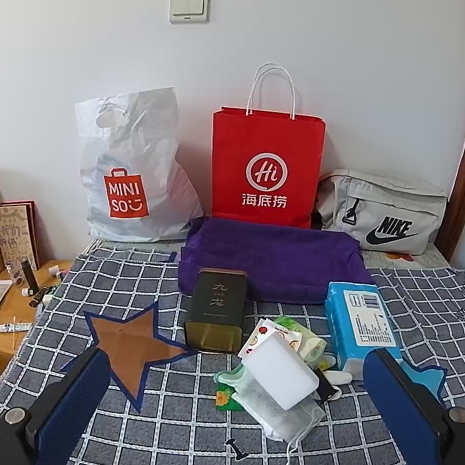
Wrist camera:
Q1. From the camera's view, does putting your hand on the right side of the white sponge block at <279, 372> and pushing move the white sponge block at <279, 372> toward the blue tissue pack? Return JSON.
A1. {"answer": "no"}

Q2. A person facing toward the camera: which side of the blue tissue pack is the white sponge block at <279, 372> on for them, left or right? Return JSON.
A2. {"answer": "right"}

